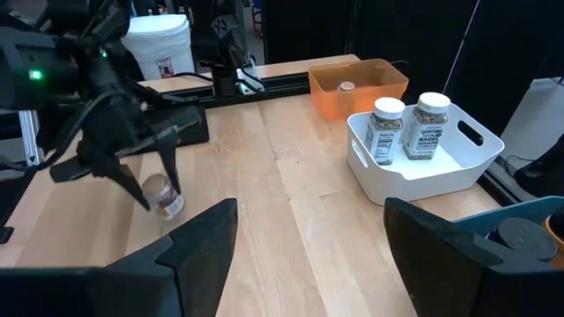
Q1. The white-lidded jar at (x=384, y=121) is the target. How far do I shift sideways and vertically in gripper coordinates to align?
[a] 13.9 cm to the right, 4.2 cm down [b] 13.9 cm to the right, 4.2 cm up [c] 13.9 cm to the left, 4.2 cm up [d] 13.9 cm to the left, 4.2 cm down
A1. a

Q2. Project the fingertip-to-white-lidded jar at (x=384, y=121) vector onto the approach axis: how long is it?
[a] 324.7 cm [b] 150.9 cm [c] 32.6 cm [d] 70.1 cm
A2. c

